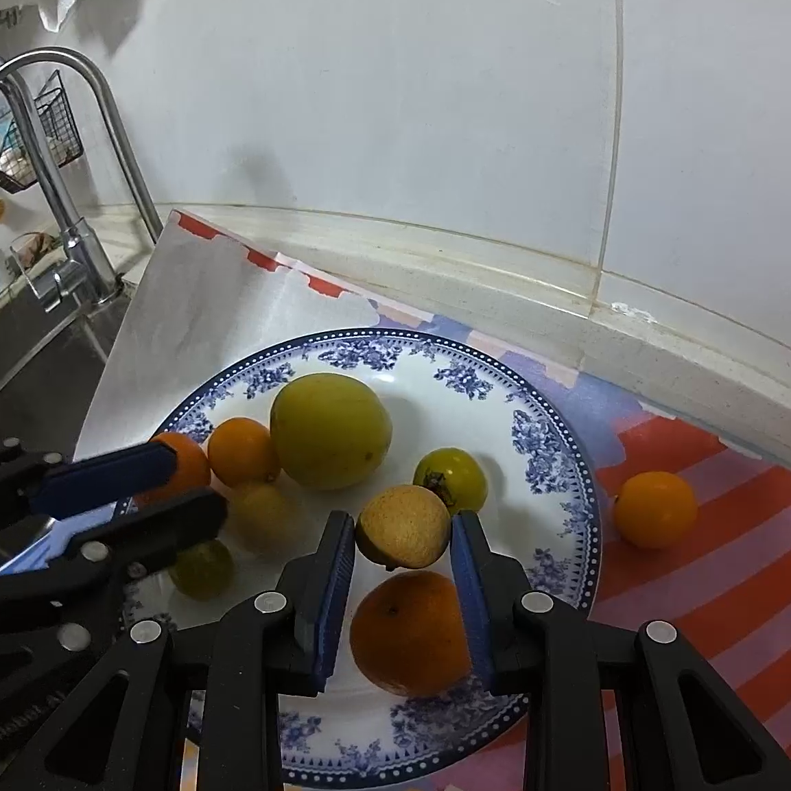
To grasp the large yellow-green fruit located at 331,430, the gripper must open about 5 cm.
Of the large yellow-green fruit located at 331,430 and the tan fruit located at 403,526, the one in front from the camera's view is the tan fruit.
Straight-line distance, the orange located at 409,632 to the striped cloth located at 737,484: 16 cm.
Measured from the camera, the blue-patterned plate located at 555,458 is 17 cm away.
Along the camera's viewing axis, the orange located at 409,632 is 11 cm out.
